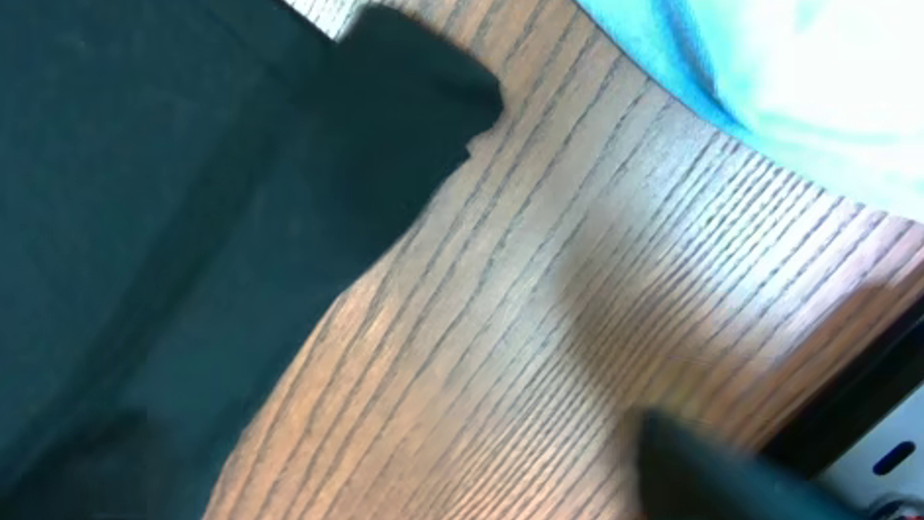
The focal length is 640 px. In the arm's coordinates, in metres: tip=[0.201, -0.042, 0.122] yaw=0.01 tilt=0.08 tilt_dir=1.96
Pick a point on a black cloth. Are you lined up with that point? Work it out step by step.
Black cloth: at (99, 169)
Spot straight below the gripper: (406, 173)
Gap right in the image: about -0.109 m
Gap up in the image: about -0.001 m
Image right, in the arm's axes = (cos(yaw), sin(yaw)) = (cos(0.01), sin(0.01)) = (1.000, 0.010)
Image up, in the arm's axes = (-sin(yaw), cos(yaw)) = (-0.010, 1.000)
Move = gap right * image right + gap up * image up = -0.109 * (1.000, 0.010) + (-0.001) * (-0.010, 1.000) = (-0.109, -0.002) m
Target = tip + move = (0.201, -0.042) + (-0.109, -0.002) = (0.092, -0.044) m
Distance to move = sqrt((-0.109)^2 + (-0.002)^2) = 0.109 m
Lined up (within 0.02 m)? 0.109 >= 0.02, so no
